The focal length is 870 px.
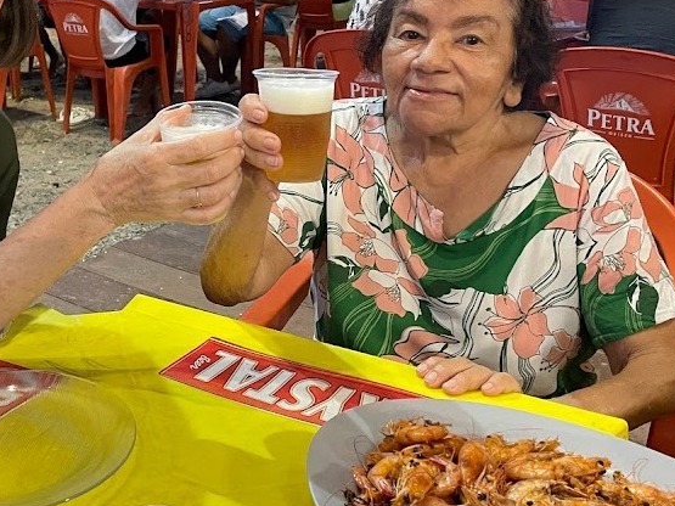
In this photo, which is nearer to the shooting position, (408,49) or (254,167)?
(254,167)

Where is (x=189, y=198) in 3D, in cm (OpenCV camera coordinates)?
(-22, -8, 128)

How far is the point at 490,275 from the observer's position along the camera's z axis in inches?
78.2

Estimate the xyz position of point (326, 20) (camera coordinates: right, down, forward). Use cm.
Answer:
(-11, -227, 840)

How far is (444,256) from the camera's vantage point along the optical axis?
1992 mm

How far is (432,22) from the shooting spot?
1955 mm

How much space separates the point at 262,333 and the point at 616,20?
10.1 feet

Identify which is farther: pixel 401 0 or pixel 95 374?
pixel 401 0

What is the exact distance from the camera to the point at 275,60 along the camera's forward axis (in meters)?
10.00

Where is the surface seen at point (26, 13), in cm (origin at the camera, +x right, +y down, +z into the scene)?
(-71, -54, 189)

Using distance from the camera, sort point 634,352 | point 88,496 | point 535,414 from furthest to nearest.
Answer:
point 634,352, point 535,414, point 88,496

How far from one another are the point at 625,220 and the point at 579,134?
229 millimetres

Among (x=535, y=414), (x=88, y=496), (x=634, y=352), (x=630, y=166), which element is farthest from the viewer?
(x=630, y=166)

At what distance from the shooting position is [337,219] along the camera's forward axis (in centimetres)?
207

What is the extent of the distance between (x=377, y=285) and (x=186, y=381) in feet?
2.19

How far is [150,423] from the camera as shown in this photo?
4.47ft

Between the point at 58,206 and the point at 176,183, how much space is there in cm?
21

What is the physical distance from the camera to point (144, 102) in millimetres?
7686

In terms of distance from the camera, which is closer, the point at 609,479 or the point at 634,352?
the point at 609,479

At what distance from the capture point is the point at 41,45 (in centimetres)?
752

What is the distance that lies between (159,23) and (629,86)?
179 inches

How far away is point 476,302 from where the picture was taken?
200 cm

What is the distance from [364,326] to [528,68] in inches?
27.8
